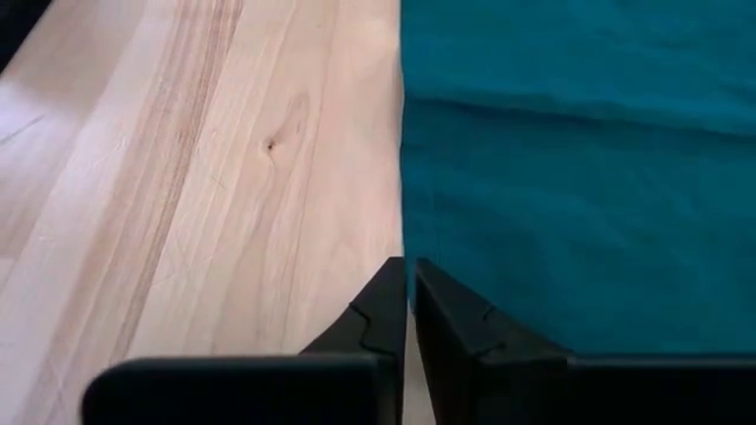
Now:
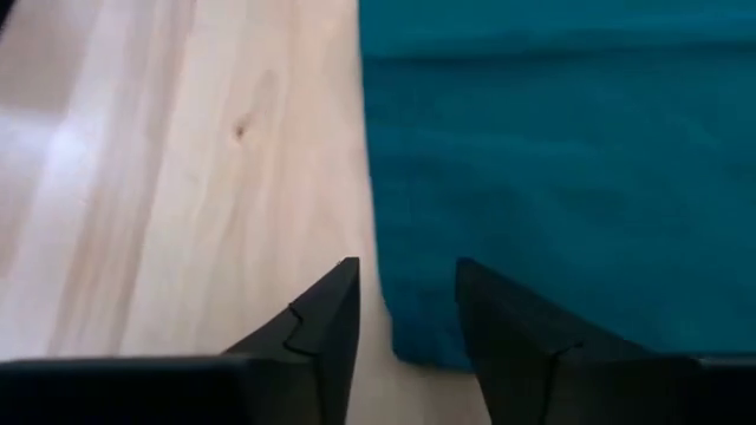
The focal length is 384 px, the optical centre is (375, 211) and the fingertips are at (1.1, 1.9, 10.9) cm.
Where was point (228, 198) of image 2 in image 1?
[253, 208]
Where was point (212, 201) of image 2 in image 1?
[236, 208]
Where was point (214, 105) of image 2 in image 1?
[246, 118]
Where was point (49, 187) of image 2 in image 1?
[72, 177]
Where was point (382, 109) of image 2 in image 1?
[418, 144]
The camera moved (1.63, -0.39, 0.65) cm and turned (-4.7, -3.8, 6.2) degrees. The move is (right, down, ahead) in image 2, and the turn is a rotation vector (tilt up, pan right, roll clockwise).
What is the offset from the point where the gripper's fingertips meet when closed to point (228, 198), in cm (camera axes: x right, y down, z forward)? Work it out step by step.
Match in image 1: (253, 208)
Lens distortion: small
Without the rotation = (253, 208) rotated by (4.7, 3.8, -6.2) degrees = (279, 188)
Shift in x = 279 - 228 = 51 px
Pixels from centre = 279 - 375 = -96 px
Depth = (focal length * move right - pixels from centre * move ahead) / shift = (384 * 1.63 - (-96) * 0.65) / 51 = (625.92 - (-62.4)) / 51 = 688.32 / 51 = 13.5 cm
Right of the camera = (x - centre x) * depth / focal length = (228 - 375) * 13.5 / 384 = -5.2 cm
Down from the camera = (y - centre y) * depth / focal length = (198 - 211) * 13.5 / 384 = -0.5 cm
Offset = (right, down, depth) - fingertips = (-5.2, -0.5, 13.5) - (1.1, 1.9, 10.9) = (-6.3, -2.4, 2.6) cm
Is that point where the fingertips would close? no
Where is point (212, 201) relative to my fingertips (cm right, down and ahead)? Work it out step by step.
Match in image 1: (236, 208)
Lens distortion: small
Without the rotation = (236, 208) rotated by (4.7, 3.8, -6.2) degrees = (263, 190)
Shift in x = 263 - 212 = 51 px
Pixels from centre = 263 - 375 = -112 px
Depth = (focal length * move right - pixels from centre * move ahead) / shift = (384 * 1.63 - (-112) * 0.65) / 51 = (625.92 - (-72.8)) / 51 = 698.72 / 51 = 13.7 cm
Right of the camera = (x - centre x) * depth / focal length = (212 - 375) * 13.7 / 384 = -5.8 cm
Down from the camera = (y - centre y) * depth / focal length = (201 - 211) * 13.7 / 384 = -0.4 cm
Offset = (right, down, depth) - fingertips = (-5.8, -0.4, 13.7) - (1.1, 1.9, 10.9) = (-6.9, -2.3, 2.8) cm
Is that point where the fingertips would close? no
